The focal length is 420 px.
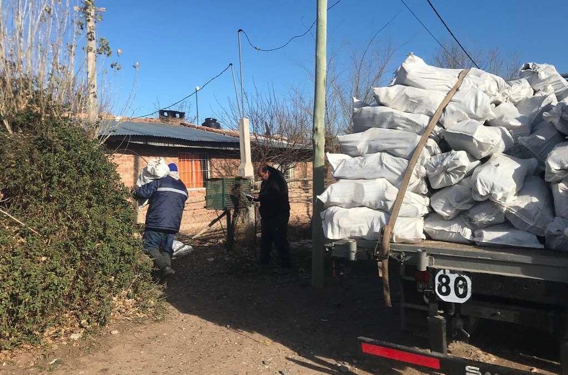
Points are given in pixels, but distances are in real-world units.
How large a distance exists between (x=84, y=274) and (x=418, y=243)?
296cm

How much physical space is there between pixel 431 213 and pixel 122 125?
961cm

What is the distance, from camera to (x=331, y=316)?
489 centimetres

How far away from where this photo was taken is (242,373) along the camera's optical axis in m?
3.57

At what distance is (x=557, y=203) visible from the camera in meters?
2.96

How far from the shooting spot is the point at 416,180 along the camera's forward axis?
3578 millimetres

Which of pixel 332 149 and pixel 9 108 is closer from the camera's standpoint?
pixel 9 108

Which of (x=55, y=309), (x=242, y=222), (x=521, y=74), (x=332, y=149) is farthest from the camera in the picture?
(x=332, y=149)

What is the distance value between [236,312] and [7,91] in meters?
3.35

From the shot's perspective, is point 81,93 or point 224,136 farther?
point 224,136

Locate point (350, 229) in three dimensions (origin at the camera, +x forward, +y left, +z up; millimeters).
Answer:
(3564, -560, -350)

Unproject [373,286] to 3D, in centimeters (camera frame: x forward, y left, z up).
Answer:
(600, -127, -140)

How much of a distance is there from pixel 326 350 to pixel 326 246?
3.61 ft

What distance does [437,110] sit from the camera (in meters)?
3.81

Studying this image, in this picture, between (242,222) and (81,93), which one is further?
(242,222)

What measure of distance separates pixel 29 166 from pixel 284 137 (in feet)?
30.7

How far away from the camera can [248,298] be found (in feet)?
18.5

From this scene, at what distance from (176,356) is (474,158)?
10.2 ft

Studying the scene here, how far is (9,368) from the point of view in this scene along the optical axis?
3.43 m

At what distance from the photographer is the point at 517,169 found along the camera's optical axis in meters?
3.18

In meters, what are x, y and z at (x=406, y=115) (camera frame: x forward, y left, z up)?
(3.93, -1.14, 0.66)

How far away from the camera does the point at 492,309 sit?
10.0ft

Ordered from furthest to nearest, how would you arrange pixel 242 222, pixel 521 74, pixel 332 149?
pixel 332 149
pixel 242 222
pixel 521 74
